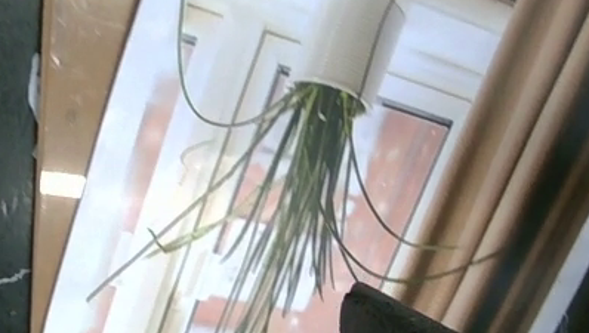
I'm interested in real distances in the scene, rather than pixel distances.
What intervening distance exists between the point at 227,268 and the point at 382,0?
5.42 inches

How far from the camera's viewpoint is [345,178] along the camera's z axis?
0.316 metres

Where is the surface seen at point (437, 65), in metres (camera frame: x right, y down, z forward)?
(0.064, -0.046, 0.321)

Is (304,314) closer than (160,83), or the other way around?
(160,83)

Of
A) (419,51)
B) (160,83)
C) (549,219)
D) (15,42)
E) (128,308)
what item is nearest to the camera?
(15,42)

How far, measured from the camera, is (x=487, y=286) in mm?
380

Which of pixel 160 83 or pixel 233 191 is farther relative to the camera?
pixel 233 191

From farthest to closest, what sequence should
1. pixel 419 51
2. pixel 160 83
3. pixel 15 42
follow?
1. pixel 419 51
2. pixel 160 83
3. pixel 15 42

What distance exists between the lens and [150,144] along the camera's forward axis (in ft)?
0.872

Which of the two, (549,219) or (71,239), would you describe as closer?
(71,239)

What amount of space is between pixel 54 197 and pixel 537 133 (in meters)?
0.247

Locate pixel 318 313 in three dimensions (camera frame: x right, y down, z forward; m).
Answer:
(0.011, 0.075, 0.333)

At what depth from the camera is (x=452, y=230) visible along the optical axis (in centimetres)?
35.5

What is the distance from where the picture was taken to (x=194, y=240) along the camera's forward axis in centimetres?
28.9

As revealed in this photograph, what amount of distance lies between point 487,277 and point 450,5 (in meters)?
0.153

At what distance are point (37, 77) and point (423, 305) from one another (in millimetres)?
237

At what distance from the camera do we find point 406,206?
1.107 feet

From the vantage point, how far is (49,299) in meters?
0.265

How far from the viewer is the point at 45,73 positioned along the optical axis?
0.778ft

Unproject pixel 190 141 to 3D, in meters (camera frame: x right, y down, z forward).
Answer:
(-0.045, -0.011, 0.274)

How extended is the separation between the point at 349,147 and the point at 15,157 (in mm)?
152

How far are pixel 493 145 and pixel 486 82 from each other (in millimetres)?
34

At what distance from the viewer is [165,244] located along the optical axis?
0.283m
